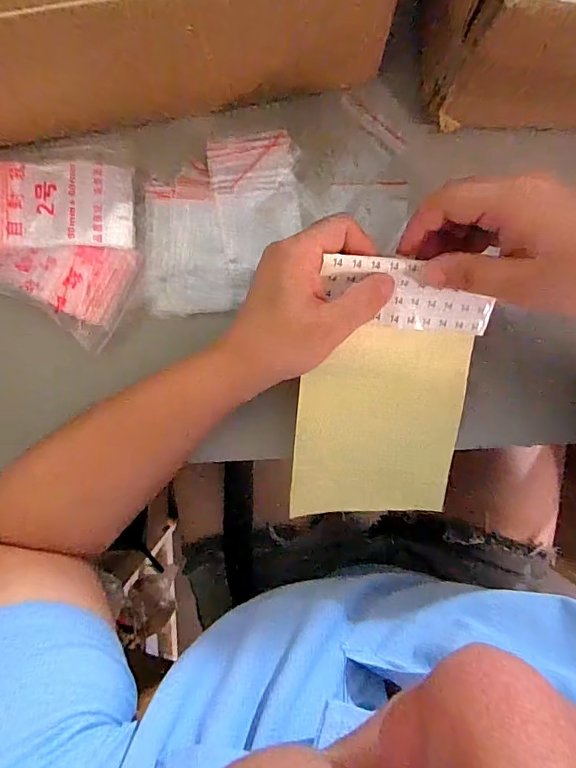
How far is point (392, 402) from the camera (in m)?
0.315
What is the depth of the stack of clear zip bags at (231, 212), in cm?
34.7
